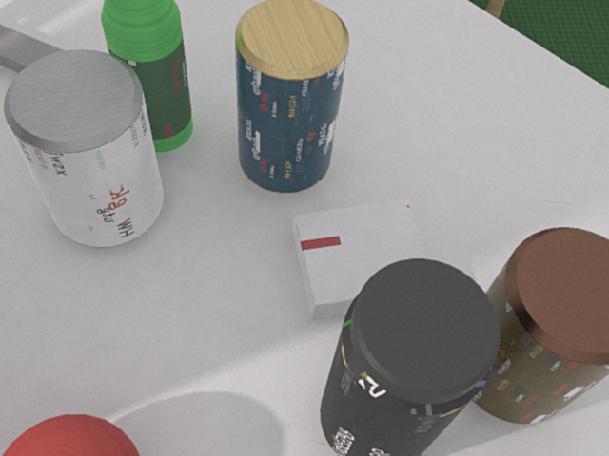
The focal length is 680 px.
how far the spot at (465, 344) from the jar near (407, 359) Answer: 0.025 meters
Ranking the spot at (343, 396) and the can near (288, 91) by distance from the camera, which comes out farther? Answer: the can near (288, 91)
Estimate depth: the jar near (407, 359). Answer: 0.270 meters
what is distance of the spot at (465, 344) to the camera Answer: 0.275 meters
How far is the spot at (494, 187) from me, looking through this camera? Answer: 0.493 meters
Let me check the distance from the can near (288, 91) to the spot at (494, 187). Answer: 0.188 meters
Does the spot at (84, 51) appear closer to the camera than the spot at (186, 7) in this picture? Answer: yep
